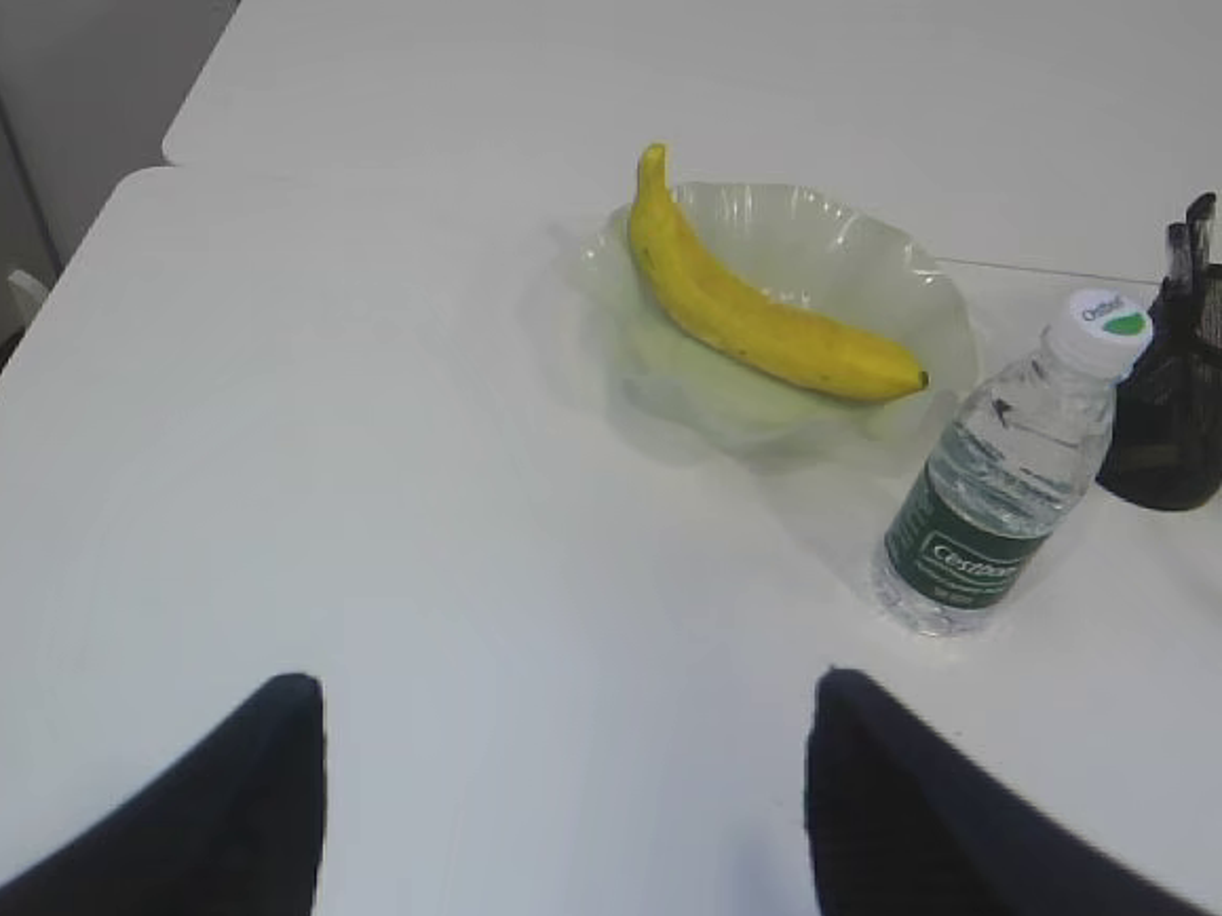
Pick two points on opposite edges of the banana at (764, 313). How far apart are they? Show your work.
True size: about 17.0 cm
Edge pixels: (633, 204), (868, 400)
Apparent size = sqrt((868 - 633)^2 + (400 - 204)^2) = 306 px
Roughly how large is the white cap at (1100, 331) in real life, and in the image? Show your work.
True size: about 3.2 cm
Edge pixels: (1076, 368), (1124, 296)
Apparent size = sqrt((1124 - 1076)^2 + (368 - 296)^2) = 87 px
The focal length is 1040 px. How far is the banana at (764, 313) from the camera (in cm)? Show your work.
Distance = focal length * true size / apparent size = 1040 * 17.0 / 306 = 57.8 cm
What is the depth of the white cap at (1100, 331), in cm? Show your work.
Distance = focal length * true size / apparent size = 1040 * 3.2 / 87 = 38.3 cm
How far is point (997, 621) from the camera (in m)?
0.50
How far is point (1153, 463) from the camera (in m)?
0.55
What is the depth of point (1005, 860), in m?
0.08
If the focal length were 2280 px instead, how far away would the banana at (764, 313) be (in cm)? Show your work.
Distance = focal length * true size / apparent size = 2280 * 17.0 / 306 = 126.7 cm
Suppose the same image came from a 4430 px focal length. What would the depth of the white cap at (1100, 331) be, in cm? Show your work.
Distance = focal length * true size / apparent size = 4430 * 3.2 / 87 = 162.9 cm
